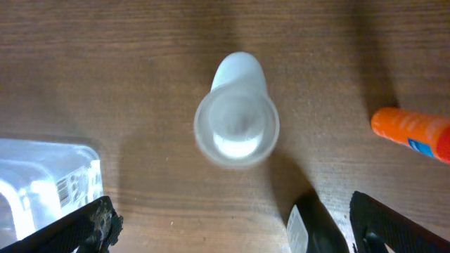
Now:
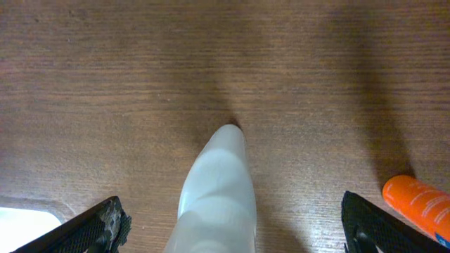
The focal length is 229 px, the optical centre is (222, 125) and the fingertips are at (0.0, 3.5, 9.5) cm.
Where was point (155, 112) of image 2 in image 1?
[176, 56]
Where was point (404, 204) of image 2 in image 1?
[387, 125]
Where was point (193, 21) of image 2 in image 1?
out of view
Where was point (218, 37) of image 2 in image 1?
out of view
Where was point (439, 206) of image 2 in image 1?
[412, 119]
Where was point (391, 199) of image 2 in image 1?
[378, 126]
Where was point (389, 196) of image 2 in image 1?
[376, 123]
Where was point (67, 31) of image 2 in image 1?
out of view
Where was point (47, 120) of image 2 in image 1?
[83, 66]
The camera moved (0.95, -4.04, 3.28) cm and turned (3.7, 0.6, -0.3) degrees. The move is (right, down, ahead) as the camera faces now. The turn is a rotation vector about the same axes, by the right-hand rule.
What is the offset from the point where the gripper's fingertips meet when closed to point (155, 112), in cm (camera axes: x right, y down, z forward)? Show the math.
Same point in image 1: (176, 56)
Lens distortion: small
Without the rotation = (176, 56) rotated by (-3.7, -0.6, 0.3) degrees = (175, 71)
Disparity in y = 71 - 112 = -41 px
Pixels from centre = 71 - 125 = -54 px
Depth = (focal length * move down - pixels from centre * move ahead) / disparity = (229 * (-4.04) - (-54) * 3.28) / (-41) = (-925.16 - (-177.12)) / (-41) = -748.04 / (-41) = 18.2 cm
Right of the camera = (x - centre x) * depth / focal length = (155 - 222) * 18.2 / 229 = -5.3 cm
Down from the camera = (y - centre y) * depth / focal length = (112 - 125) * 18.2 / 229 = -1.0 cm
Offset = (right, down, depth) - fingertips = (-5.3, -1.0, 18.2) - (0.0, 3.5, 9.5) = (-5.3, -4.5, 8.7) cm
Is that point where the fingertips would close? no
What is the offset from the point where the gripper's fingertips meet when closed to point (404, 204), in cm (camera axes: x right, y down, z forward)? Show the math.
Same point in image 1: (387, 125)
Lens distortion: small
Without the rotation = (387, 125) rotated by (-3.7, -0.6, 0.3) degrees = (384, 141)
Disparity in y = 141 - 204 = -63 px
Pixels from centre = 141 - 125 = 16 px
Depth = (focal length * move down - pixels from centre * move ahead) / disparity = (229 * (-4.04) - 16 * 3.28) / (-63) = (-925.16 - 52.48) / (-63) = -977.64 / (-63) = 15.5 cm
Right of the camera ~ 12.5 cm
Down from the camera ~ 5.4 cm
Offset = (right, down, depth) - fingertips = (12.5, 5.4, 15.5) - (0.0, 3.5, 9.5) = (12.5, 1.9, 6.0) cm
Is that point where the fingertips would close? no
